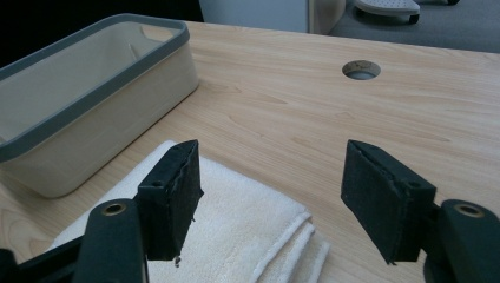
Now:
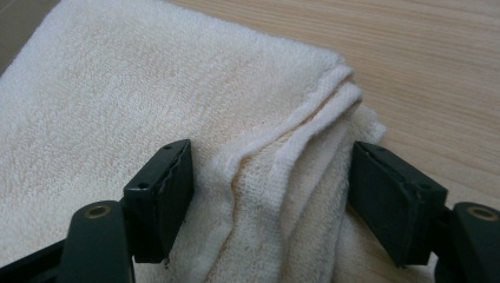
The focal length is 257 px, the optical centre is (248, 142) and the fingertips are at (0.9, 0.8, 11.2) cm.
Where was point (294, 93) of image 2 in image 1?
[285, 220]
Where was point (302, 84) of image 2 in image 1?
[289, 217]
